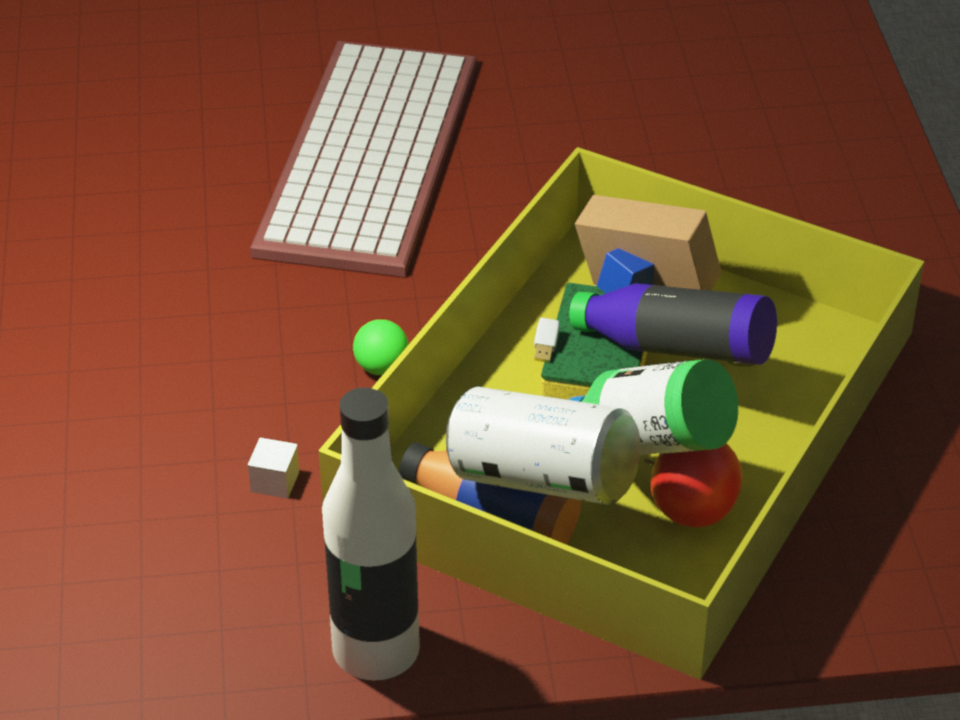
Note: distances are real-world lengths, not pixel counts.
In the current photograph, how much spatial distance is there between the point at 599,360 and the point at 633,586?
0.257 m

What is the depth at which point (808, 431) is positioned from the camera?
1.681 metres

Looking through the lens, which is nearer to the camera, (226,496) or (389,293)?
(226,496)

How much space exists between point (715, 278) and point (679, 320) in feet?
0.361

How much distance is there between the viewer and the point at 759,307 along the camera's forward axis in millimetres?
1622

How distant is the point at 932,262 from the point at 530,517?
18.52 inches

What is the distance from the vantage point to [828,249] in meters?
1.750

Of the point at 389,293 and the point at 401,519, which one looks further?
the point at 389,293

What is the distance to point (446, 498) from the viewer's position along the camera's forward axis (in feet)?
5.022

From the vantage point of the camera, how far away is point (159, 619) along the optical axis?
1.549 m

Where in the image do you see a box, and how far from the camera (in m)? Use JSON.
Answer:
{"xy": [651, 240], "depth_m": 1.703}

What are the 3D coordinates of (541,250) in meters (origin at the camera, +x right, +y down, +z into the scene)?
(0.050, -0.089, 1.816)

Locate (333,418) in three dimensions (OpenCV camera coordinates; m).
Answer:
(-0.112, 0.045, 1.696)

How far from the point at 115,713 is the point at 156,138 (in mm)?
636

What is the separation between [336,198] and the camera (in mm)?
1866

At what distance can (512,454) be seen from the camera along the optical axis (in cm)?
151.2

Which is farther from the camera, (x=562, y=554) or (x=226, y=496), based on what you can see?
(x=226, y=496)

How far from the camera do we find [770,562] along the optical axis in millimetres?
1583
